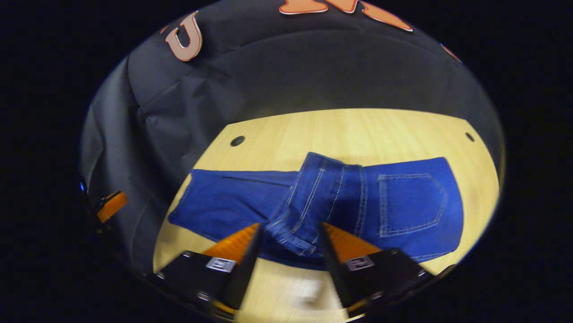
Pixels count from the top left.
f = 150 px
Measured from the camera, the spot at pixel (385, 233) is 137 mm away.
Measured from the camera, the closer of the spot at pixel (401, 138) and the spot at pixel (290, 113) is the spot at pixel (401, 138).
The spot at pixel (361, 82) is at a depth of 295 mm.
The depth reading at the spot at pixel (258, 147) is 377 mm.
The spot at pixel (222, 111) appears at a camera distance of 442 mm.
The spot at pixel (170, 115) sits 379 mm from the camera.
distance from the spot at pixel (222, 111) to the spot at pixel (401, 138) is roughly 568 mm
